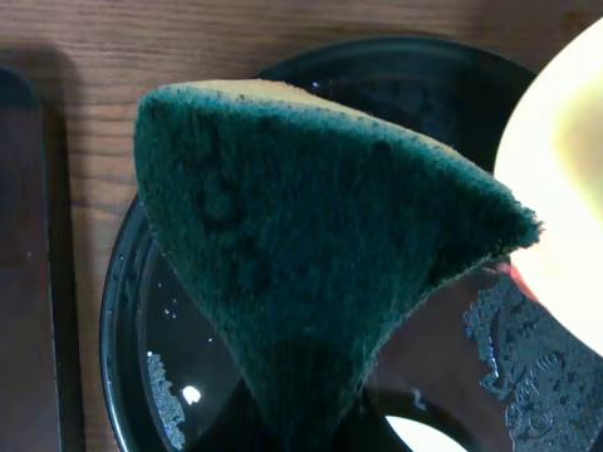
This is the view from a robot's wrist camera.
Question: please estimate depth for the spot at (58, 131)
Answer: 24.4cm

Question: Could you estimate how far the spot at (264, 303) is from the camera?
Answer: 6.7cm

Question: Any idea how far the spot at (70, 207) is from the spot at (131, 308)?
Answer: 7.2cm

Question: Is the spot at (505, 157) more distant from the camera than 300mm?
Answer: nope

